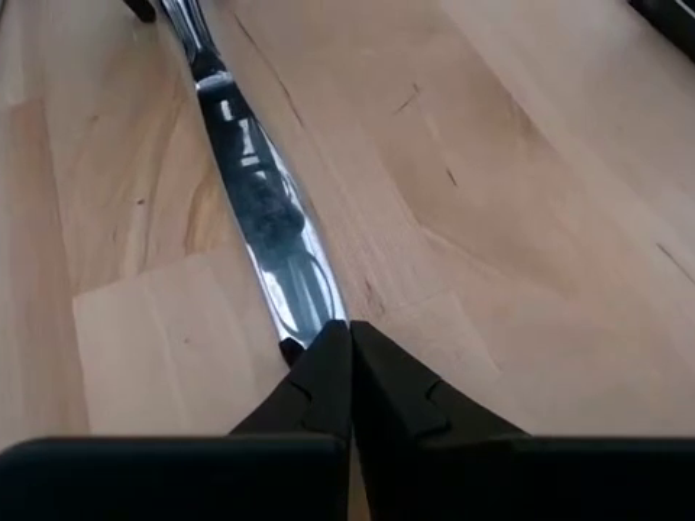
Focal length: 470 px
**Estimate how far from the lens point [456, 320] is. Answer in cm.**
11.2 cm

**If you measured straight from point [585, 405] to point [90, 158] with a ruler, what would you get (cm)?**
14.4 cm

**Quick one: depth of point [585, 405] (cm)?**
10.5 cm

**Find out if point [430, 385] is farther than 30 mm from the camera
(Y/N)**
Y

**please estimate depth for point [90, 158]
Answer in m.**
0.133 m

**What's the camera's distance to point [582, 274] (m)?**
0.117 m

